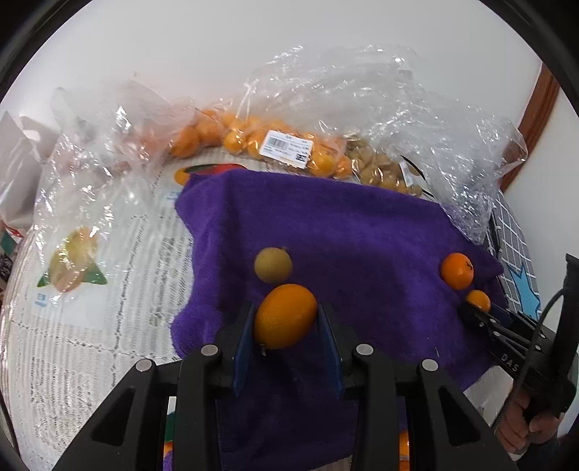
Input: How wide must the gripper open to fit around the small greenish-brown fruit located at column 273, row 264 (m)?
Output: 0.026 m.
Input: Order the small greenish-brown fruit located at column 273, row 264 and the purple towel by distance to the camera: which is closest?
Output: The small greenish-brown fruit.
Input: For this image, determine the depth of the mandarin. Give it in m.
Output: 0.186 m.
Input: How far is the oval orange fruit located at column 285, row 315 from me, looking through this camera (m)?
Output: 0.104 m.
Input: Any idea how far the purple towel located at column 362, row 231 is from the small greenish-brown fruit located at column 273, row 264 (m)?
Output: 0.117 m.
